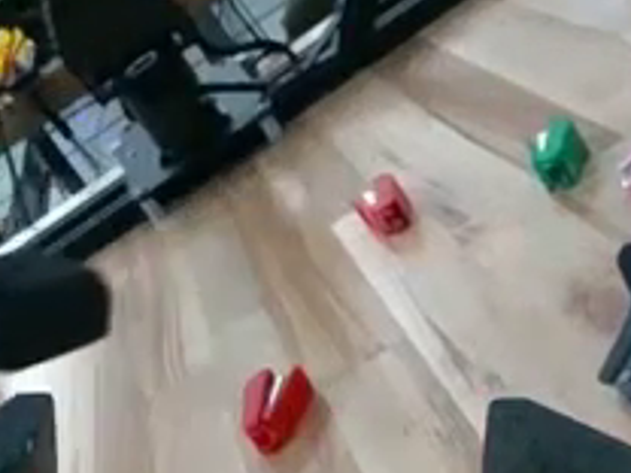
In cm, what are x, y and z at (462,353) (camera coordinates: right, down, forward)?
(5.8, 4.8, 40.6)

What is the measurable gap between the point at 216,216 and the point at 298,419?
28.2 centimetres

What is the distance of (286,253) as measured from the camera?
574mm

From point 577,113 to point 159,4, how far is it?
0.32m

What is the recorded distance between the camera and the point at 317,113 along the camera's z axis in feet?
2.43

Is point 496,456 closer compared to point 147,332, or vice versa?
point 496,456

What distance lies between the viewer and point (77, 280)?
1.109ft

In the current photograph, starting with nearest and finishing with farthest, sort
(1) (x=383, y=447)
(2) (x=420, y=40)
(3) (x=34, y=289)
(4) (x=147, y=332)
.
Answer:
(3) (x=34, y=289) → (1) (x=383, y=447) → (4) (x=147, y=332) → (2) (x=420, y=40)

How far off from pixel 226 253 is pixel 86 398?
0.13 m

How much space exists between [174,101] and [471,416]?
434 mm

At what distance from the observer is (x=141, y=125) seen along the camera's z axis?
29.45 inches

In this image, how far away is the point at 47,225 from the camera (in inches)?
31.88

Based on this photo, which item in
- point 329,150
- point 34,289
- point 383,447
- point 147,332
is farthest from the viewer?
point 329,150

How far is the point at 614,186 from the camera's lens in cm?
44.8

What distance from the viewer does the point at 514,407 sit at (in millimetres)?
106

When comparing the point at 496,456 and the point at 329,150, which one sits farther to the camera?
the point at 329,150

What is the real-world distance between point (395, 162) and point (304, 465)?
244 millimetres

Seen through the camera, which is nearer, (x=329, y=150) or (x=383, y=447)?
(x=383, y=447)

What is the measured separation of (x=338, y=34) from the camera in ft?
2.49

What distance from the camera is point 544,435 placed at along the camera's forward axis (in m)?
0.10

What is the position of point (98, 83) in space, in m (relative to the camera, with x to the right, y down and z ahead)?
(-0.157, -0.109, 0.697)

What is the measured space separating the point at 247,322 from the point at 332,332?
71 mm

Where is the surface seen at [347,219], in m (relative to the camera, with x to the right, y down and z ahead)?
(0.016, -0.009, 0.565)
